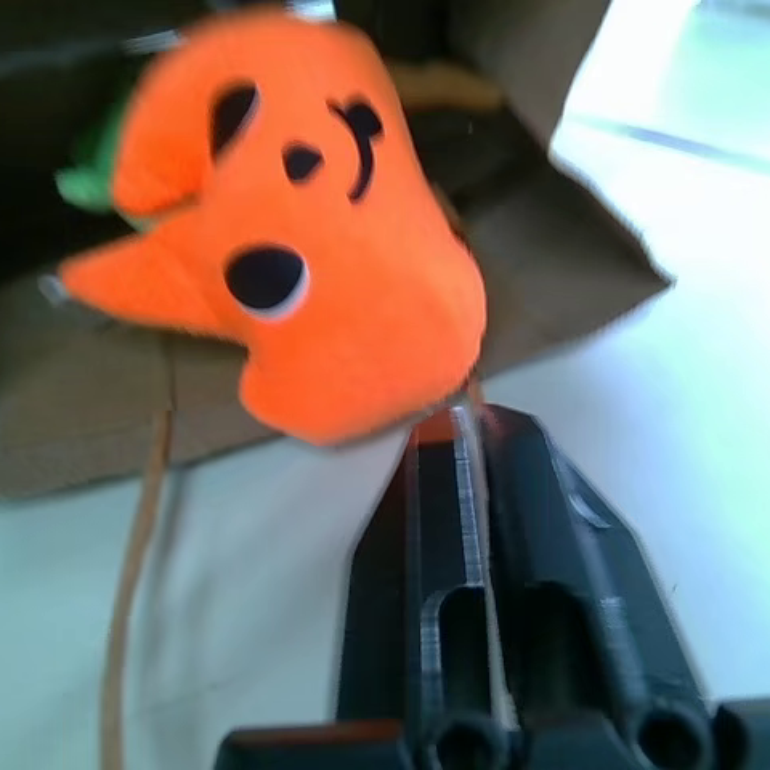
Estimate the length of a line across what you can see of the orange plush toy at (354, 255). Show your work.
True size: about 10.3 cm
Edge pixels: (130, 107), (480, 339)
Apparent size = sqrt((480 - 130)^2 + (339 - 107)^2) = 420 px
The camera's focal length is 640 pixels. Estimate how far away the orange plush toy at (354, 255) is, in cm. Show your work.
Distance = focal length * true size / apparent size = 640 * 10.3 / 420 = 15.7 cm
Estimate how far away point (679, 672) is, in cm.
5.8
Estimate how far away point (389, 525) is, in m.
0.07
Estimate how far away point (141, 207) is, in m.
0.16
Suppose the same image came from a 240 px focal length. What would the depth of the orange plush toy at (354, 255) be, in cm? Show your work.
Distance = focal length * true size / apparent size = 240 * 10.3 / 420 = 5.9 cm
